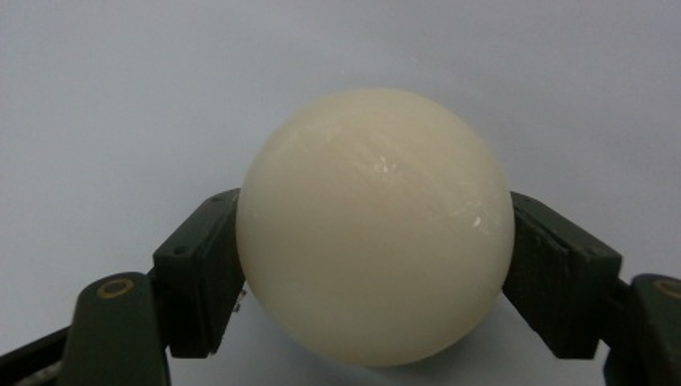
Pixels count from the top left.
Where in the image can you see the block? This photo doesn't show any block.
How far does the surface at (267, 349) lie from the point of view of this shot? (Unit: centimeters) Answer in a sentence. The surface at (267, 349) has a depth from the camera of 13.0 centimetres.
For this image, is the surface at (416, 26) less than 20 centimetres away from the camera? Yes
